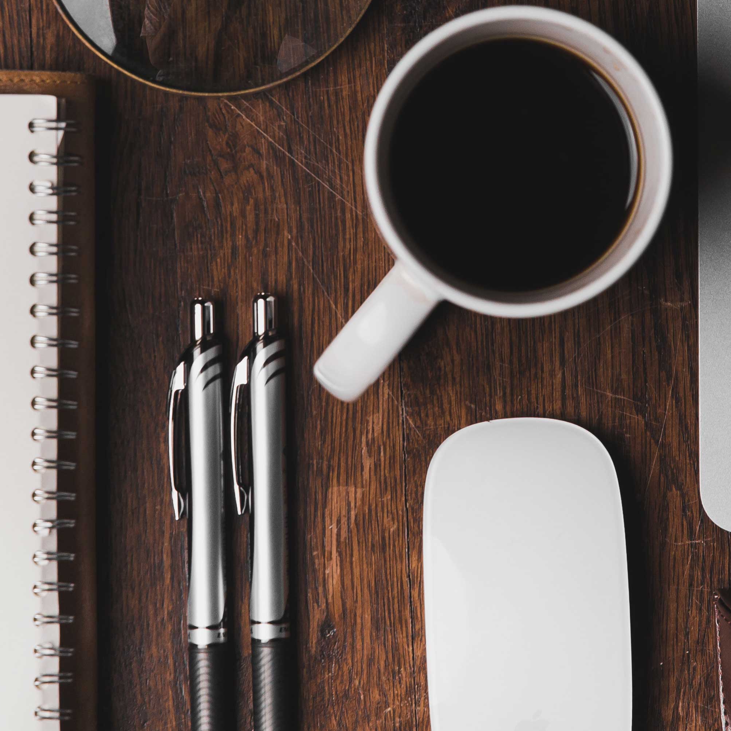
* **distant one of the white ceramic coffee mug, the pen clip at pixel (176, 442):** the pen clip
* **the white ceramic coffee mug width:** 7.4cm
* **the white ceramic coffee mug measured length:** 11.3cm
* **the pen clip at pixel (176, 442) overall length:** 4.5cm
